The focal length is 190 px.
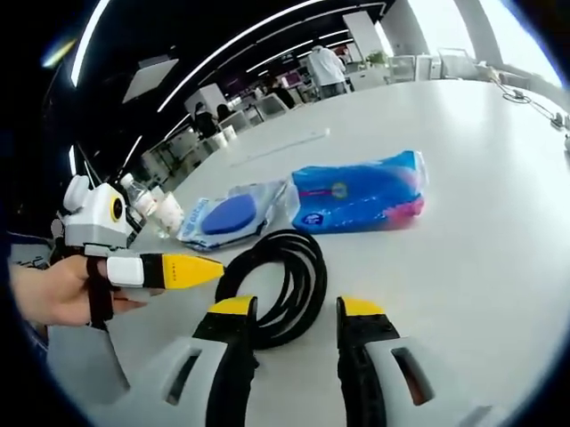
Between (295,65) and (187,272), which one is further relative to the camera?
(295,65)

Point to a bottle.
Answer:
(134, 191)

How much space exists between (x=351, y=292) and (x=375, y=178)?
0.112m

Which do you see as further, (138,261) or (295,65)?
(295,65)

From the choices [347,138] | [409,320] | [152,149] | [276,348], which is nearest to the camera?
[409,320]

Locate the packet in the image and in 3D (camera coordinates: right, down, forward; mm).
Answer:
(230, 215), at (-95, -1, 267)

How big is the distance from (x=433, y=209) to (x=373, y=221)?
0.061 m

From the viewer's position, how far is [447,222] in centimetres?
12.1

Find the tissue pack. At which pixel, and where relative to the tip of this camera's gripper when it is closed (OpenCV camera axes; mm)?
[361, 196], offset (56, -76, 54)

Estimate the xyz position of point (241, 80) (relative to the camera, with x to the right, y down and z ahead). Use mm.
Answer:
(-987, -2546, 2746)

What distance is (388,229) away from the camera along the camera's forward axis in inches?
5.84

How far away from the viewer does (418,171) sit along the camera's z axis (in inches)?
5.63

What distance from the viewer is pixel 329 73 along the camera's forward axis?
1969 mm

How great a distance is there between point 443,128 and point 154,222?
1.931 feet

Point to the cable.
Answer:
[276,280]

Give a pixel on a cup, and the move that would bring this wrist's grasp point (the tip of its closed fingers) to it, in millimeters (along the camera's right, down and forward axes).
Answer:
(167, 213), offset (-243, -59, 160)

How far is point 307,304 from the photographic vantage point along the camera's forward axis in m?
0.131

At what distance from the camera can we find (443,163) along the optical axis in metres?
0.169

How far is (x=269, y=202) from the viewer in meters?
0.251

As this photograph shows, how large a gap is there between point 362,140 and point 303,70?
3324 millimetres

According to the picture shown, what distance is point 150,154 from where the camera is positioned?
4157mm

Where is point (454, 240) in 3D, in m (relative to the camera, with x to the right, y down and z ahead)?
(0.126, 0.019, 0.108)
